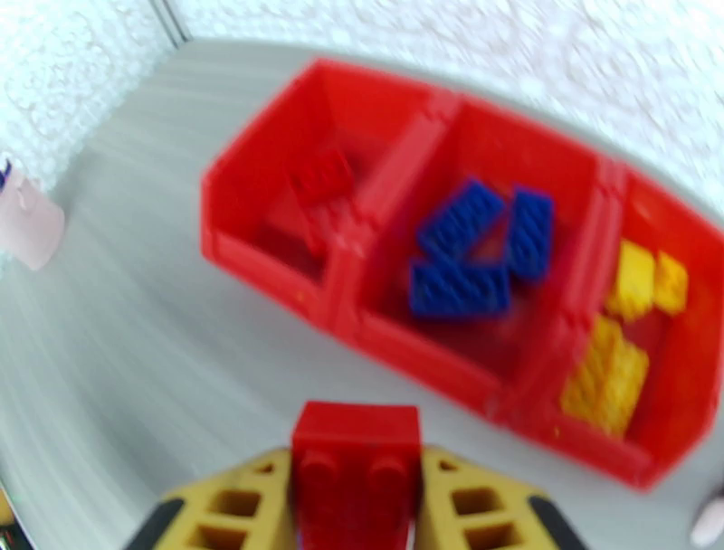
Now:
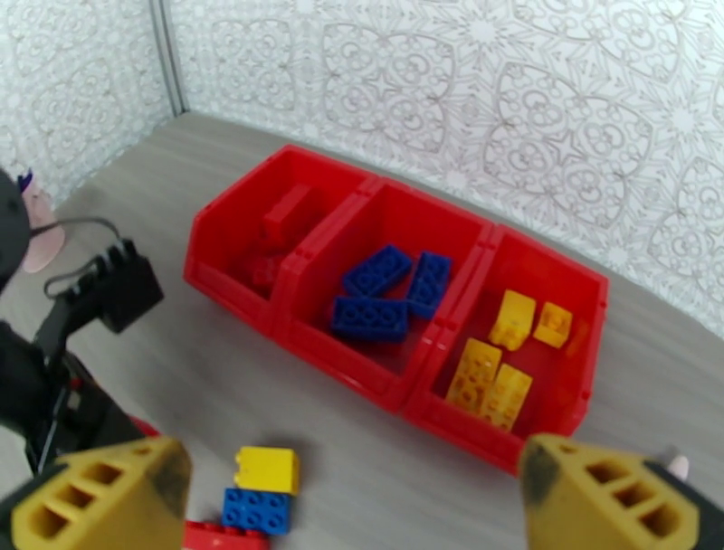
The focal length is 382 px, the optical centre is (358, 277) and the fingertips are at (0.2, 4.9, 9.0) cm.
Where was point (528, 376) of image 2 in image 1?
[644, 355]
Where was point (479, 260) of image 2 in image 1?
[605, 217]
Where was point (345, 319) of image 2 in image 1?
[428, 299]
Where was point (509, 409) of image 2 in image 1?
[626, 401]
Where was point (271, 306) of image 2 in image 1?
[326, 297]
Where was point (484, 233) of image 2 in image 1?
[602, 173]
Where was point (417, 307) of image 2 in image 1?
[520, 271]
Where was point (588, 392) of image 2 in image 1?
[719, 397]
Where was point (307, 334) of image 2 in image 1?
[381, 336]
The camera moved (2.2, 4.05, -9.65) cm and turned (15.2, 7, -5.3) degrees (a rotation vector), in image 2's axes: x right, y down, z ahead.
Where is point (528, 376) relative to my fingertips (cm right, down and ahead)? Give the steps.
Same point in image 1: (644, 355)
Lens distortion: too large to triangulate
Depth by eye ≈ 29.5 cm
Right of the camera ≈ 14.8 cm
Down from the camera ≈ 8.6 cm
From the fingertips = (right, down, depth) - fingertips = (14.8, 8.6, 29.5) - (0.2, 4.9, 9.0) = (14.6, 3.7, 20.5) cm
Is that point where the fingertips would close? no
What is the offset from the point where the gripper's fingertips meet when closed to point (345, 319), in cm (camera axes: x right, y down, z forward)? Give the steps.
Same point in image 1: (428, 299)
Lens distortion: small
Corrected for the turn = (428, 299) rotated by (-15.2, -7, 5.3) degrees = (376, 408)
Shift in y = 408 - 319 = 89 px
Pixels from centre = 408 - 277 = 131 px
Depth = (focal length · move down - pixels from centre · move ahead) / shift = (382 · 4.05 - 131 · (-9.65)) / 89 = (1547.1 - (-1264.15)) / 89 = 2811.25 / 89 = 31.6 cm
Right of the camera = (x - centre x) · depth / focal length = (345 - 358) · 31.6 / 382 = -1.1 cm
Down from the camera = (y - centre y) · depth / focal length = (319 - 277) · 31.6 / 382 = 3.5 cm
From the fingertips = (right, down, depth) - fingertips = (-1.1, 3.5, 31.6) - (0.2, 4.9, 9.0) = (-1.3, -1.4, 22.6) cm
Is that point where the fingertips would close? no
